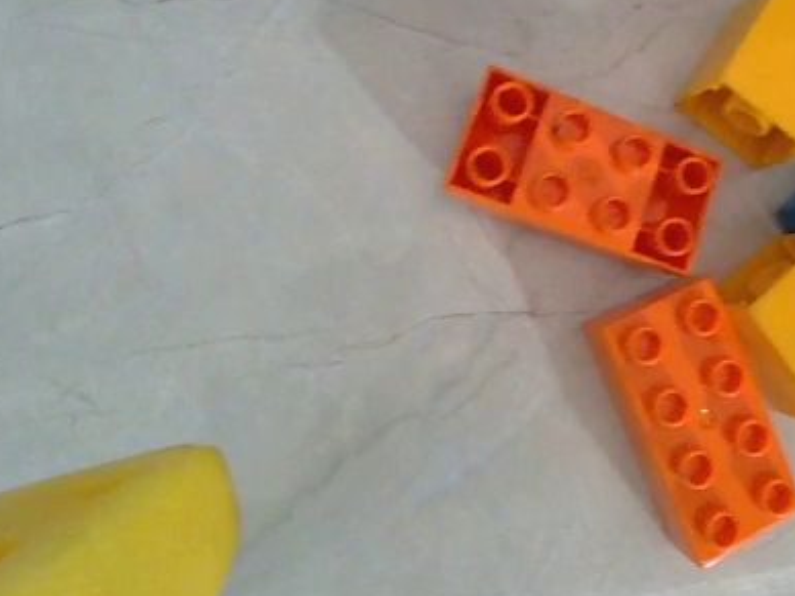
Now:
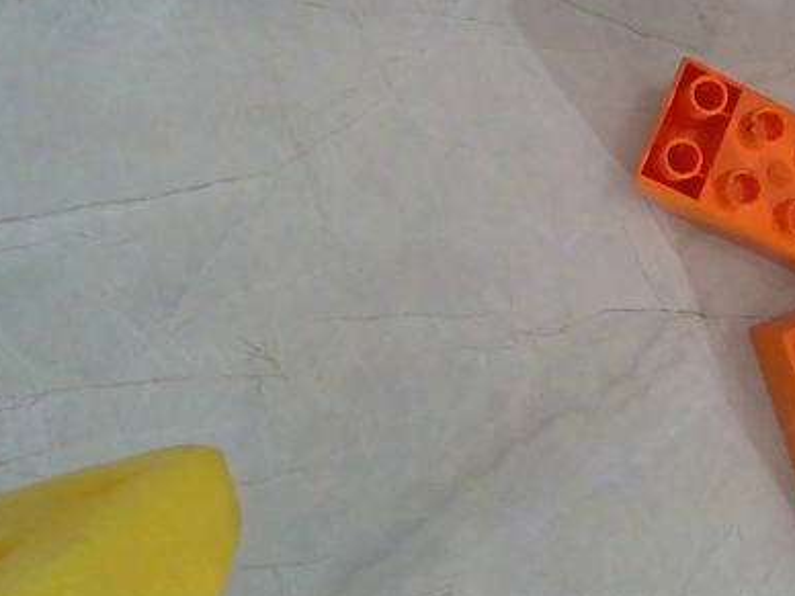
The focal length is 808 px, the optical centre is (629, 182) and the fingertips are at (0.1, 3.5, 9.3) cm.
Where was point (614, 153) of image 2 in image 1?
[435, 163]
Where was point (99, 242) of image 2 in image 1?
out of view
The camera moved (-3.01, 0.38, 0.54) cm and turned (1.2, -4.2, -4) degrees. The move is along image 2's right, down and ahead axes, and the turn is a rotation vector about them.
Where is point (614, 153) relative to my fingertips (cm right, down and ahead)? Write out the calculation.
In image 1: (435, 163)
Lens distortion: small
With the camera's turn undone = (435, 163) rotated by (-1.2, 4.2, 4) degrees = (498, 169)
Shift in x = 498 - 614 = -116 px
Pixels from centre = 498 - 629 = -131 px
Depth = (focal length * move right - pixels from centre * move ahead) / shift = (808 * (-3.01) - (-131) * 0.54) / (-116) = (-2432.08 - (-70.74)) / (-116) = -2361.34 / (-116) = 20.4 cm
Right of the camera = (x - centre x) * depth / focal length = (614 - 629) * 20.4 / 808 = -0.4 cm
Down from the camera = (y - centre y) * depth / focal length = (153 - 182) * 20.4 / 808 = -0.7 cm
Offset = (right, down, depth) - fingertips = (-0.4, -0.7, 20.4) - (0.1, 3.5, 9.3) = (-0.5, -4.2, 11.1) cm
Between the fingers? no
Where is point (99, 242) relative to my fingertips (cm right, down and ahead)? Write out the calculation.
In image 1: out of view, so can't triangulate
Depth ~ 17.0 cm
Right of the camera ~ -11.3 cm
Down from the camera ~ 1.3 cm
Offset = (right, down, depth) - fingertips = (-11.3, 1.3, 17.0) - (0.1, 3.5, 9.3) = (-11.4, -2.2, 7.7) cm
Between the fingers? no
